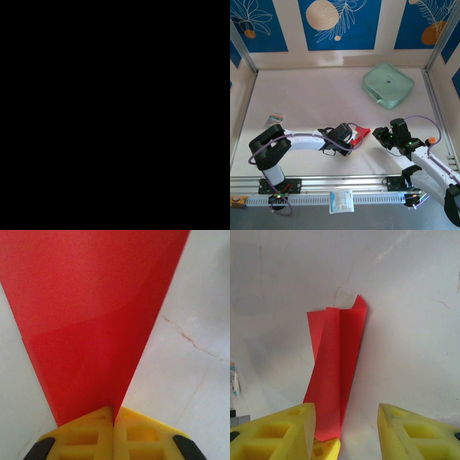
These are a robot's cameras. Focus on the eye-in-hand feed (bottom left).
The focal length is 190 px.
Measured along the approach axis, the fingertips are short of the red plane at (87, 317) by 0.02 meters.
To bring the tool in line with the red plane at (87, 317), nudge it left.
